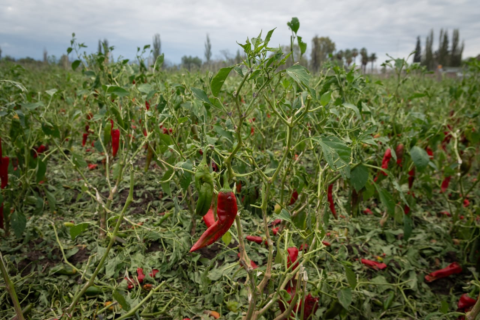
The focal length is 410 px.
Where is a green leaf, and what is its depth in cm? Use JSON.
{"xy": [335, 153], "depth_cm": 64.7}
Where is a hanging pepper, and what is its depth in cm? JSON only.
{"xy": [222, 221], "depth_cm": 65.9}
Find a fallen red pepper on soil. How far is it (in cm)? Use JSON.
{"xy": [444, 272], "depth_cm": 121.6}
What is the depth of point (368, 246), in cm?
139.5
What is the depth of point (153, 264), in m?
1.188
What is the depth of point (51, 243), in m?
1.287
